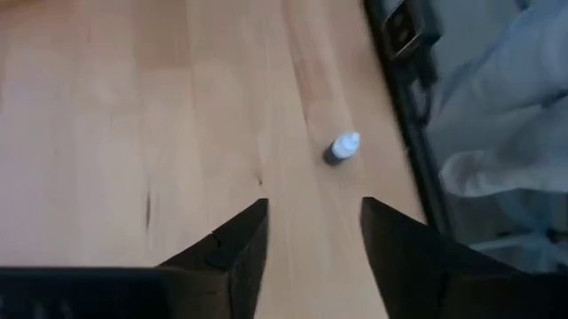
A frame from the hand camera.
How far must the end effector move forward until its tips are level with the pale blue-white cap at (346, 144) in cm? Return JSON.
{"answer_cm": 11.4}
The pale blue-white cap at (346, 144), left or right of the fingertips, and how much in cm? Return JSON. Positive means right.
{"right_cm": 3.5}
